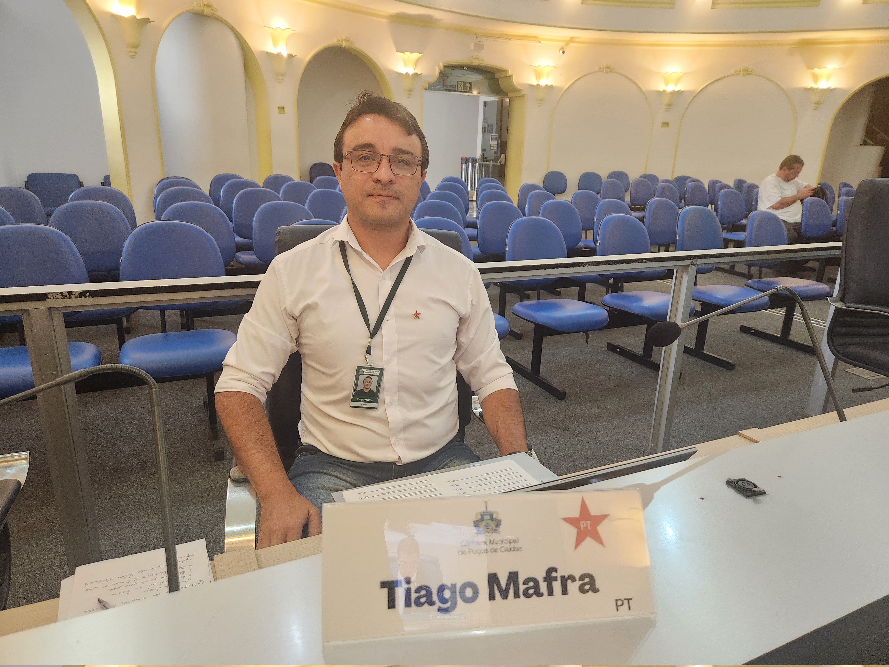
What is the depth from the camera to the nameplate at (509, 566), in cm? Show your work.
Edge pixels: (323, 572), (647, 545)
True span across the view ≈ 31.1 cm
Span in the image = √((647 − 323)² + (572 − 545)²) = 325 px
Focal length ≈ 590 px
Distance = focal length × true span / span in the image = 590 × 31.1 / 325 = 56.5 cm
